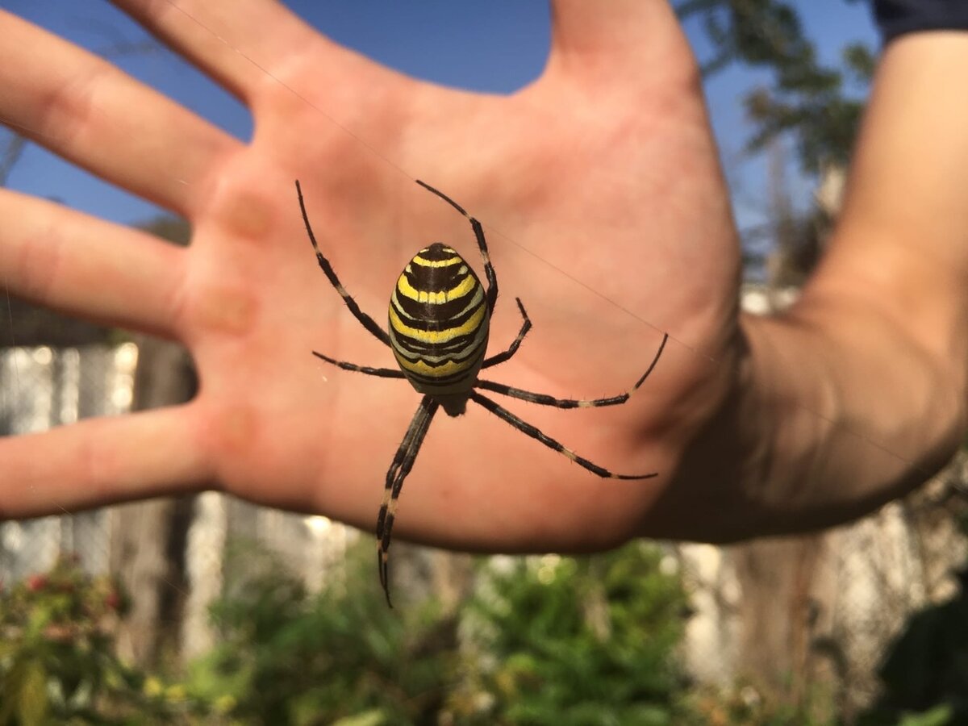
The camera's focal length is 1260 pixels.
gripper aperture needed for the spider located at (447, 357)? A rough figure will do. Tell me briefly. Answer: Around 0.05 metres, I'd say.
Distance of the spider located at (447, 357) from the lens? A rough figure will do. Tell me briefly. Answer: Maybe 0.17 metres.
